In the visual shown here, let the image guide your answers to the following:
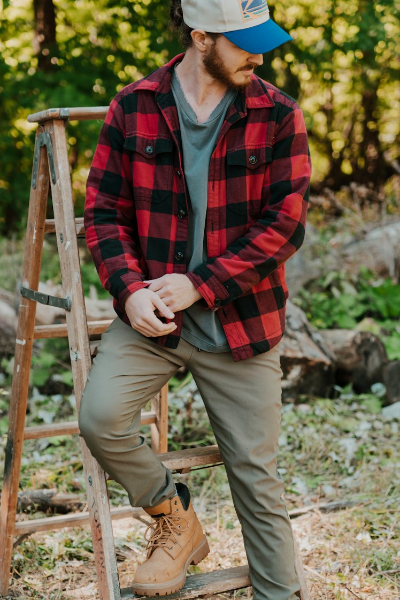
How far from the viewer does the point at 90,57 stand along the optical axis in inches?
305

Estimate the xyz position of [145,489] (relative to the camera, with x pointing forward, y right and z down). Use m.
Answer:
(2.11, -0.17, 0.58)

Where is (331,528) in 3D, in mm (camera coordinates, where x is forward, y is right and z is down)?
(3055, 582, 1011)

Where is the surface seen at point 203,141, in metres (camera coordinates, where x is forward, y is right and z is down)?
(2.16, 0.01, -0.48)

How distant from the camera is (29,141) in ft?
29.0

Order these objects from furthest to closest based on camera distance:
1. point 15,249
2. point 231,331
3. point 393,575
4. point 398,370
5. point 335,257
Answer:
point 15,249 → point 335,257 → point 398,370 → point 393,575 → point 231,331

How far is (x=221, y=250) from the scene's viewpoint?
2134 millimetres

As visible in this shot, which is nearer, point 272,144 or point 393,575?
point 272,144

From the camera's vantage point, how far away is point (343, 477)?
357 centimetres

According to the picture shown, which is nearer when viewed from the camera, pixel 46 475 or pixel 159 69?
pixel 159 69

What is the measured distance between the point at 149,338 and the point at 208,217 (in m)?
0.41

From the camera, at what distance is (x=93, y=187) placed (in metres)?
2.19

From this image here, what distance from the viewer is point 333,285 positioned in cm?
513

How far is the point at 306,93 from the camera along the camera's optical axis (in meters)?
10.5

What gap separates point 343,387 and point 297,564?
7.96 feet

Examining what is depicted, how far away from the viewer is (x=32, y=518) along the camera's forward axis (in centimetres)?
317

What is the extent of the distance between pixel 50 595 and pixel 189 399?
143cm

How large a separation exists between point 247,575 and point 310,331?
2438 mm

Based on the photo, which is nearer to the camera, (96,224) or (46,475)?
(96,224)

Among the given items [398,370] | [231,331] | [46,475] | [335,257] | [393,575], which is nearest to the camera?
[231,331]

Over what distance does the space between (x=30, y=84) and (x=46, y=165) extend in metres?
5.40

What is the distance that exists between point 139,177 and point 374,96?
8.79 metres

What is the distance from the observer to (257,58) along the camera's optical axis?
6.98 feet
